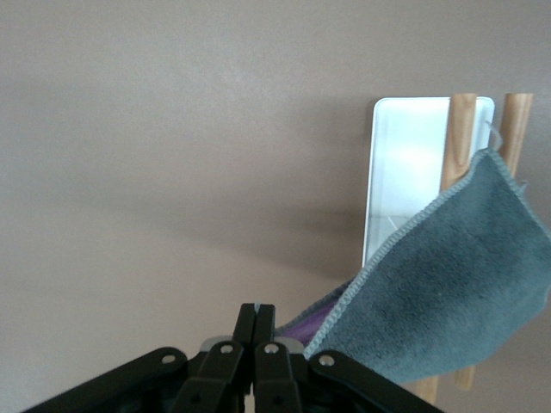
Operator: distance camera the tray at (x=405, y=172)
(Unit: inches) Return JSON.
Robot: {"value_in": 13.1}
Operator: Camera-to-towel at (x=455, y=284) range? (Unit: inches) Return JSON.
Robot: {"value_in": 8.4}
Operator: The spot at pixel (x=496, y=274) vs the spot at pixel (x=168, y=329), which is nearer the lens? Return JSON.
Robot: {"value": "spot at pixel (x=496, y=274)"}
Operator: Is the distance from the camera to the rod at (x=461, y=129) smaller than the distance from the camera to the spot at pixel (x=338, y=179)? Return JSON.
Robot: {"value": true}
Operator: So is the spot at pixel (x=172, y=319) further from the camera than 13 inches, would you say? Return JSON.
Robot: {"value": true}
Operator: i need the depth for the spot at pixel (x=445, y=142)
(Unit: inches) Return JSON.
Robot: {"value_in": 8.2}
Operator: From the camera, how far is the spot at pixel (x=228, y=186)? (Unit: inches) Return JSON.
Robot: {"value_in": 14.3}
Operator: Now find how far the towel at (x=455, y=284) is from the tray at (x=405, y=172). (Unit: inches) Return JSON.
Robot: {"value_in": 5.8}
